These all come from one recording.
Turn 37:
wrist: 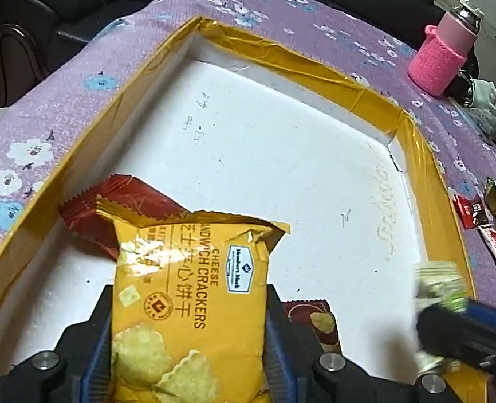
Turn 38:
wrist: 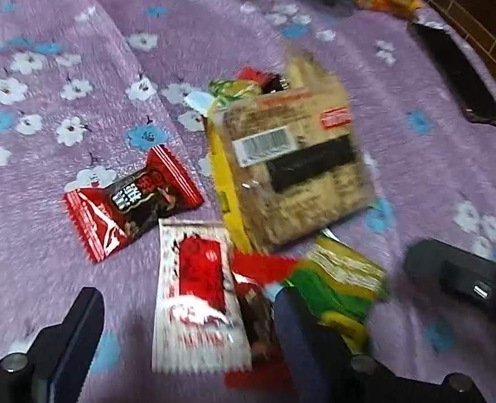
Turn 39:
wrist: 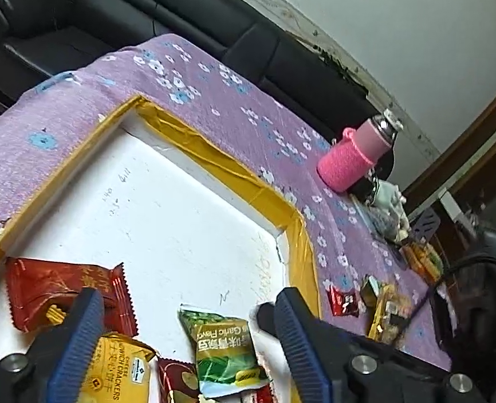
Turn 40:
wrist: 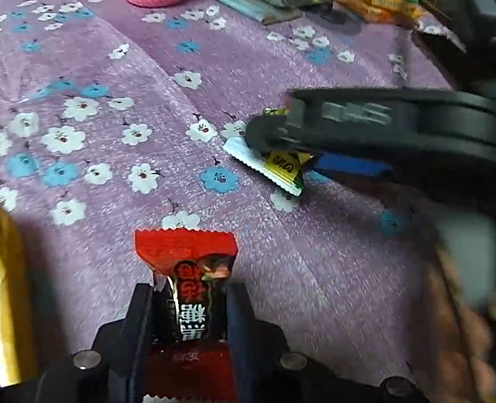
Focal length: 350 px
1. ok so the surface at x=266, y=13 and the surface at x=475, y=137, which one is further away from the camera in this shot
The surface at x=266, y=13
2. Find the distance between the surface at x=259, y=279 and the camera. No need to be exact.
18 cm
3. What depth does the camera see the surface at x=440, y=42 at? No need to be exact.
40 cm
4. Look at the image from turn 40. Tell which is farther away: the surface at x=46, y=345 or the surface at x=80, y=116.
The surface at x=80, y=116
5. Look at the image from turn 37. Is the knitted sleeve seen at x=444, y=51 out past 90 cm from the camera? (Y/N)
N
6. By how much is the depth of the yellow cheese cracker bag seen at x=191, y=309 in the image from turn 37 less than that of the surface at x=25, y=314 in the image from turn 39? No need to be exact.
4 cm
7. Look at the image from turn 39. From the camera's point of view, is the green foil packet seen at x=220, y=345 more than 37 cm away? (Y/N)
N
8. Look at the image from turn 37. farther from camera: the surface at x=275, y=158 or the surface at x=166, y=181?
The surface at x=275, y=158
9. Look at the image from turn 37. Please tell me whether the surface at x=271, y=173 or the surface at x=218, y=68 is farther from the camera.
The surface at x=218, y=68
